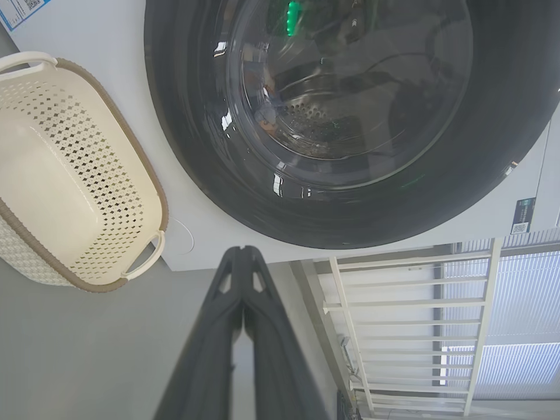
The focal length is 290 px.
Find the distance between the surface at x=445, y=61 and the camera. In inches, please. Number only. 13.2
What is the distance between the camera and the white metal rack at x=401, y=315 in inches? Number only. 71.5
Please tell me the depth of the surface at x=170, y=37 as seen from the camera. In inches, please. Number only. 12.3
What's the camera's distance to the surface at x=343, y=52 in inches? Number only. 14.3
